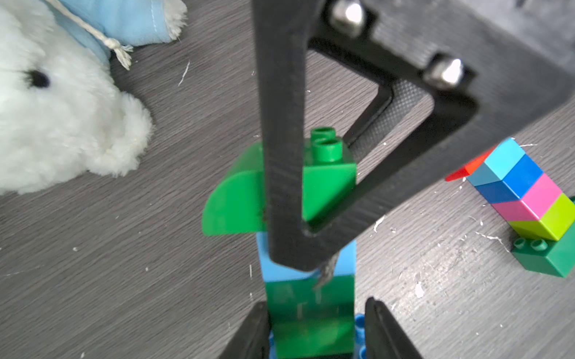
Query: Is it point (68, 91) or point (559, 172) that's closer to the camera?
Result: Point (68, 91) is in front.
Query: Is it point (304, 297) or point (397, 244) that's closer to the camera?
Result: Point (304, 297) is in front.
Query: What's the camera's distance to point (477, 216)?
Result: 19.5 cm, roughly.
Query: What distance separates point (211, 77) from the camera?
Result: Looks like 23.1 cm.
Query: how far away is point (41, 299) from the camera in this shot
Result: Around 20.7 cm.
